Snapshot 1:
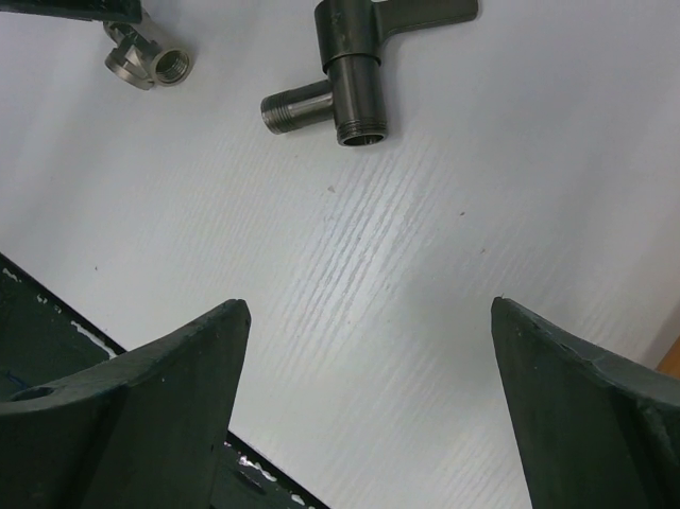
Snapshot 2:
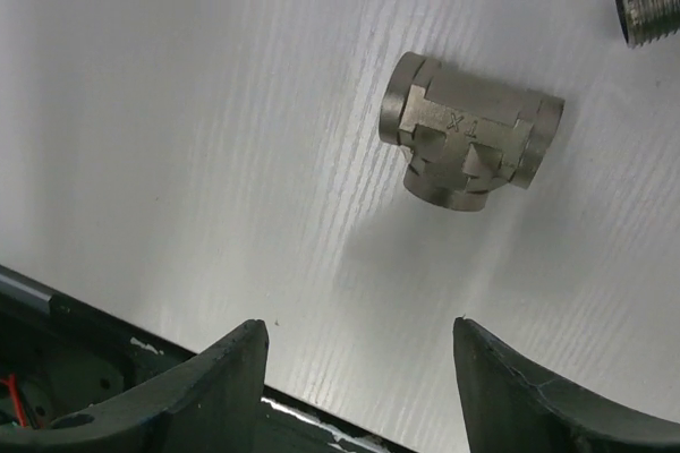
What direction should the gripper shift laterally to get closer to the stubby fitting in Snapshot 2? right
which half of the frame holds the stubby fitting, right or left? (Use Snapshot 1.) left
